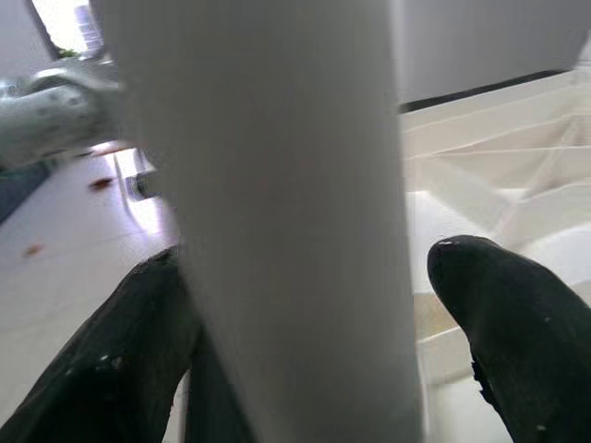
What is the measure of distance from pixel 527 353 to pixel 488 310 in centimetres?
1.2

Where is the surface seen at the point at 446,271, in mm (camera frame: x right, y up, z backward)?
(37, -13, -91)

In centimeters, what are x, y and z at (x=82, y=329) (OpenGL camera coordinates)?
(-3.7, -1.9, -6.4)

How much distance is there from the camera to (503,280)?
0.07 metres

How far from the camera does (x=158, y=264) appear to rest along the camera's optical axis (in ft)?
0.26

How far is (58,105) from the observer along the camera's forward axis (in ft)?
0.85

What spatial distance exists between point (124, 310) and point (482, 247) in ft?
0.25

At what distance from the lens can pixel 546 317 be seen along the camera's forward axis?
6.3 centimetres

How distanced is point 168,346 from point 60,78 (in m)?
0.27

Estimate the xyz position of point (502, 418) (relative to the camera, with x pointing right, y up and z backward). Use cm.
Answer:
(4.0, -3.8, -7.1)

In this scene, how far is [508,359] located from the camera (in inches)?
2.69

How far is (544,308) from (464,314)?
21 mm

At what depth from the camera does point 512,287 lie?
0.07 m

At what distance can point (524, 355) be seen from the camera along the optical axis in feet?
0.21

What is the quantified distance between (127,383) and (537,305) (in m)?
0.07

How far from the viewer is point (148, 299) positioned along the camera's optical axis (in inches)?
2.73

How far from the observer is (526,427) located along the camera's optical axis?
6.4 centimetres
